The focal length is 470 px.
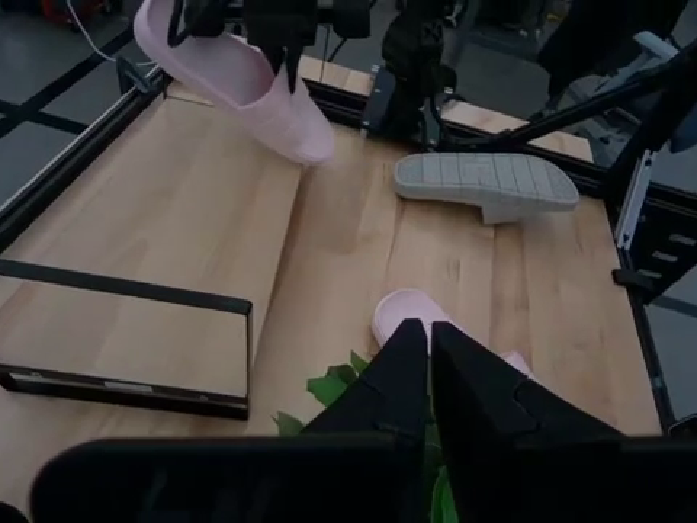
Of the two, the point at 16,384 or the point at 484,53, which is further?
the point at 484,53

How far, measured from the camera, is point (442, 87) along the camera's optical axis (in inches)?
27.58

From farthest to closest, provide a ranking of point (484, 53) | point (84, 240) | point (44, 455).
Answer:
1. point (484, 53)
2. point (84, 240)
3. point (44, 455)

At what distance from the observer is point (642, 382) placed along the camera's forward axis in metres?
0.525

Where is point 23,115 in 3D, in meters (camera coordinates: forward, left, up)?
(1.978, 1.292, 0.583)

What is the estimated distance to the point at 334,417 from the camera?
6.4cm

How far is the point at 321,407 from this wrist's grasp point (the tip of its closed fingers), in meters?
0.364

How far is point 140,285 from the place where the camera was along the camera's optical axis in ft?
0.954

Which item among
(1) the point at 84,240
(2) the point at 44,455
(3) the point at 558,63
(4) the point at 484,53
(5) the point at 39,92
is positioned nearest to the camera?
(2) the point at 44,455

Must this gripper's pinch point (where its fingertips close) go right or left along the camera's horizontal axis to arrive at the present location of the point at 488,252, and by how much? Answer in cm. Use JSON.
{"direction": "right", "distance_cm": 17.2}

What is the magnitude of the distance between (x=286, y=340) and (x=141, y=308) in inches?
5.46

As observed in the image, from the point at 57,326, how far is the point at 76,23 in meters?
2.590

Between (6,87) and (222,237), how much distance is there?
2139 millimetres

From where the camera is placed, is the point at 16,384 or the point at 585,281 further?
the point at 585,281

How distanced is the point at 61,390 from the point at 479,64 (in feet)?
9.789

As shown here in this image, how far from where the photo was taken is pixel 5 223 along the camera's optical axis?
20.20 inches

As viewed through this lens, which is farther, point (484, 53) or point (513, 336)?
point (484, 53)

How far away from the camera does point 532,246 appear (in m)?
0.649

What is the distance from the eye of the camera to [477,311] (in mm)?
555

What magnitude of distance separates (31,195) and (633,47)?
2041mm

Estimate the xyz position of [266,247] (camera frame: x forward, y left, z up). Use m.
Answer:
(0.512, 0.087, 0.015)

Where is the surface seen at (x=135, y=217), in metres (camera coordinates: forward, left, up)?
(0.522, 0.226, 0.047)

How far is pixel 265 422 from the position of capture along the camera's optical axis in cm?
43.2

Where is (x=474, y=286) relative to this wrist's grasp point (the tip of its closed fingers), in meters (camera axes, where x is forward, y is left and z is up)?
(0.472, -0.139, -0.012)

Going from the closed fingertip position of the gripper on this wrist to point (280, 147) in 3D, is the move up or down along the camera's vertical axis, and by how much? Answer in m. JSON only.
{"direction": "up", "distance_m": 0.157}

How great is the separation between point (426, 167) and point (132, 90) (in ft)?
1.413

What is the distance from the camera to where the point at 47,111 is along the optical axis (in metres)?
2.015
